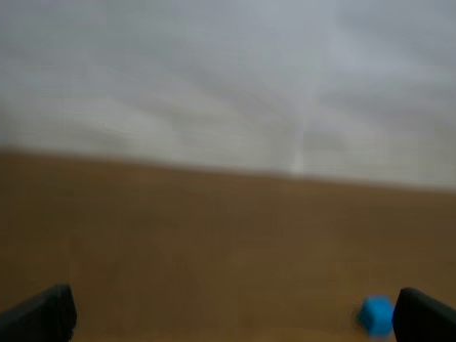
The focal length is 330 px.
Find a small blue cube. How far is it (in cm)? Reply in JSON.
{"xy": [375, 315], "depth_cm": 33.6}
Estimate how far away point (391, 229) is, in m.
0.548
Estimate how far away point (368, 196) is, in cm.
64.9
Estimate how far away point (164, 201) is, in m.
0.510
